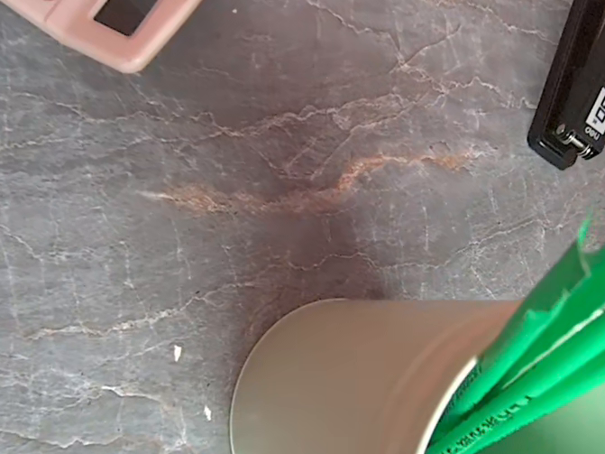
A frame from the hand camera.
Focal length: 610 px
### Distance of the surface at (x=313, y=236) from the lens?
29.8 centimetres

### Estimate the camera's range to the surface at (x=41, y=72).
26.3 centimetres

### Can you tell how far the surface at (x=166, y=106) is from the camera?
27.9 centimetres

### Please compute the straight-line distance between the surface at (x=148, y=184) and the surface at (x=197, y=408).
9.5 centimetres

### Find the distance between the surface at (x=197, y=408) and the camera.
27.2 centimetres

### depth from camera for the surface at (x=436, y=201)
32.3 centimetres

